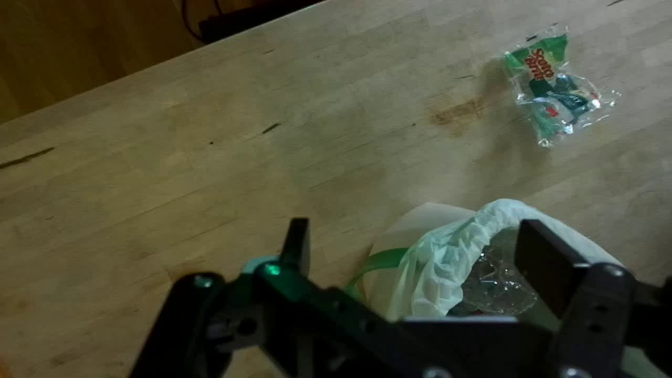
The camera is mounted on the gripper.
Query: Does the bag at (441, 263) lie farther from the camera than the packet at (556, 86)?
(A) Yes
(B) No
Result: (B) No
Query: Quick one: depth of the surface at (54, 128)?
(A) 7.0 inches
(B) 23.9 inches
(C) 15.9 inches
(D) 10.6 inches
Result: (C) 15.9 inches
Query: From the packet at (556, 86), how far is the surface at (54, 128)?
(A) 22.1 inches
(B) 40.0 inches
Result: (A) 22.1 inches
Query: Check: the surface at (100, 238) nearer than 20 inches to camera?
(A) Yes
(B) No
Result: (A) Yes
